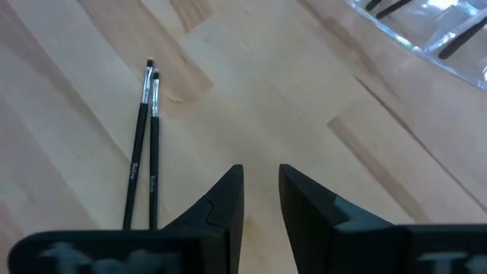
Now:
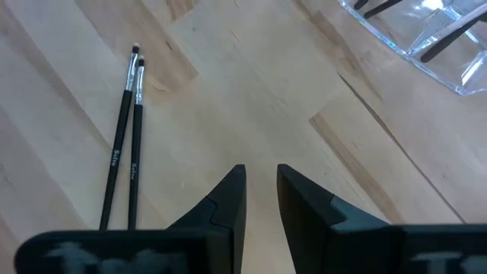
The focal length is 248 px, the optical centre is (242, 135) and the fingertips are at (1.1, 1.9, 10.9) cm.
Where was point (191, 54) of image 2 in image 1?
[205, 64]
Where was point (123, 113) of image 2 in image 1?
[140, 125]
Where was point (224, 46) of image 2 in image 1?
[238, 56]
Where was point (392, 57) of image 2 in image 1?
[408, 56]
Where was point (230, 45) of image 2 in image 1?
[244, 54]
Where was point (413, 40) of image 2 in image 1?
[429, 38]
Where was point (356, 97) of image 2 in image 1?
[374, 98]
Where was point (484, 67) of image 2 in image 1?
out of view
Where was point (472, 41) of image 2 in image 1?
out of view
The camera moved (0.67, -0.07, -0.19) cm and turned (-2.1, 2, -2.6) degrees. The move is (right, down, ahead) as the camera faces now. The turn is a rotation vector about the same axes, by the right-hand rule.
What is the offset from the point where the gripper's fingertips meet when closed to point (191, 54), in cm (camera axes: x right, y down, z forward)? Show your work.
Match in image 1: (205, 64)
Lens distortion: small
Without the rotation = (205, 64) rotated by (2.1, -2, 2.6) degrees = (199, 52)
Disparity in x = 199 − 191 = 8 px, too small to triangulate
Depth ≈ 19.5 cm
Right of the camera = (x − centre x) × depth / focal length = (191 − 242) × 19.5 / 248 = -4.0 cm
Down from the camera = (y − centre y) × depth / focal length = (54 − 135) × 19.5 / 248 = -6.4 cm
From the fingertips = (right, down, depth) − fingertips = (-4.0, -6.4, 19.5) − (1.1, 1.9, 10.9) = (-5.1, -8.3, 8.6) cm
Between the fingers? no
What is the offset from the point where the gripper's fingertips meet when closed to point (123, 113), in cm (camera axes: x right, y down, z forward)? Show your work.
Match in image 1: (140, 125)
Lens distortion: small
Without the rotation = (140, 125) rotated by (2.1, -2, 2.6) degrees = (130, 111)
Disparity in x = 130 − 123 = 7 px, too small to triangulate
Depth ≈ 18.6 cm
Right of the camera = (x − centre x) × depth / focal length = (123 − 242) × 18.6 / 248 = -8.9 cm
Down from the camera = (y − centre y) × depth / focal length = (113 − 135) × 18.6 / 248 = -1.7 cm
From the fingertips = (right, down, depth) − fingertips = (-8.9, -1.7, 18.6) − (1.1, 1.9, 10.9) = (-10.0, -3.6, 7.7) cm
Between the fingers? no
